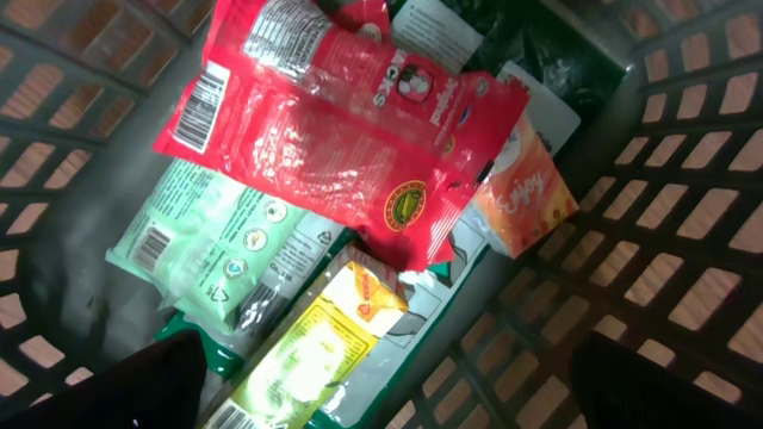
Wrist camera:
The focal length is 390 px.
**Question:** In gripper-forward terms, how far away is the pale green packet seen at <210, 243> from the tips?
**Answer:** 11 cm

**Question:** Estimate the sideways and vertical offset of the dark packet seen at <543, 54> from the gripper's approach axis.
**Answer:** right by 10 cm / up by 6 cm

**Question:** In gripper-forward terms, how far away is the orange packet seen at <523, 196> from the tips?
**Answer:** 12 cm

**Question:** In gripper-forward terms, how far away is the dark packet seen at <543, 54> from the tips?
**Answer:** 18 cm

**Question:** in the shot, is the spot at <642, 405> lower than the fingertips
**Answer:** yes

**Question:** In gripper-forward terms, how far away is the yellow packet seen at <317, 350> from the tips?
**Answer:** 7 cm

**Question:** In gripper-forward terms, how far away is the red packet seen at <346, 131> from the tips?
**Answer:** 11 cm

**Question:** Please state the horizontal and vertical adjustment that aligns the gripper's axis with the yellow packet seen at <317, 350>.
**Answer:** left by 3 cm / down by 7 cm

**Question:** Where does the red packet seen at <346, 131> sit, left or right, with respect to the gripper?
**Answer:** left

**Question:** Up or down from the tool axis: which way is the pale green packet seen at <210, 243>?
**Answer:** down

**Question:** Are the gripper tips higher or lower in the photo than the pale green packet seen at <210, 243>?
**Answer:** lower

